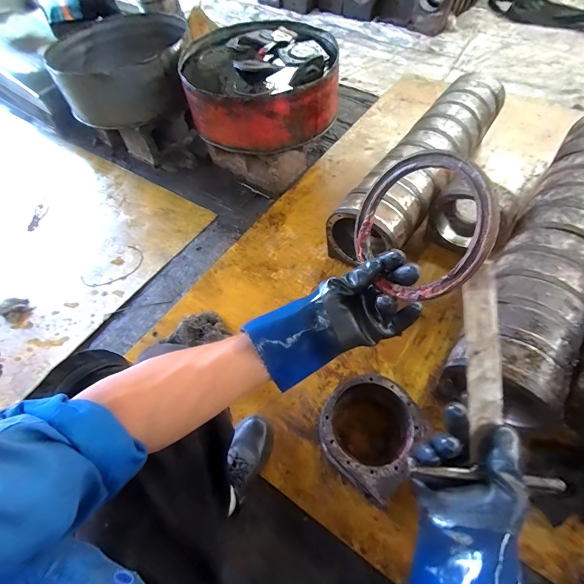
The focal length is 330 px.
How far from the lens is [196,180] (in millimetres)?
1350

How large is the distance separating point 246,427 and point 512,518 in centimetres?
59.6

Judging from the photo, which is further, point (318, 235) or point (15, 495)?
point (318, 235)

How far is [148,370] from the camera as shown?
0.36 meters

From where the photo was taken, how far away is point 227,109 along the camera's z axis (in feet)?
3.45

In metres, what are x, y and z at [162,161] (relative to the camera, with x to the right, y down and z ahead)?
(-0.558, -0.560, 1.434)

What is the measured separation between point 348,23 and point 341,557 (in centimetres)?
262.8

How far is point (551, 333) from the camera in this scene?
0.70m

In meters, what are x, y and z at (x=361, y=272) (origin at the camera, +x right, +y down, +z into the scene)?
(0.081, -0.023, 0.389)

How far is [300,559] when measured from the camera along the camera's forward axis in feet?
2.31

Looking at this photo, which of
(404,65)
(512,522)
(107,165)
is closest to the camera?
(512,522)

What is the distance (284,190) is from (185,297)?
0.57 m

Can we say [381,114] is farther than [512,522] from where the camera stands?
Yes

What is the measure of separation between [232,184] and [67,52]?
76.6 cm

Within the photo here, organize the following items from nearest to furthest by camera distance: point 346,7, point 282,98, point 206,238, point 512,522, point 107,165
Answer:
point 512,522 < point 282,98 < point 206,238 < point 107,165 < point 346,7

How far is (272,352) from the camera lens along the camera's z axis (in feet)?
1.29

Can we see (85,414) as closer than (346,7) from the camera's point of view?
Yes

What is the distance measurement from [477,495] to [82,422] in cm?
36.7

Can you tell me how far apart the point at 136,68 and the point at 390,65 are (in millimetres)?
1378

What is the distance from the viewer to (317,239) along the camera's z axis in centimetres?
116.9

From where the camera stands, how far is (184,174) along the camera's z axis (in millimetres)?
1371

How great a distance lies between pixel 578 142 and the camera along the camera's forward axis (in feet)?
3.44

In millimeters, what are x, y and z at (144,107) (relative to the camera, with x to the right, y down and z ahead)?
(-527, -658, 1190)
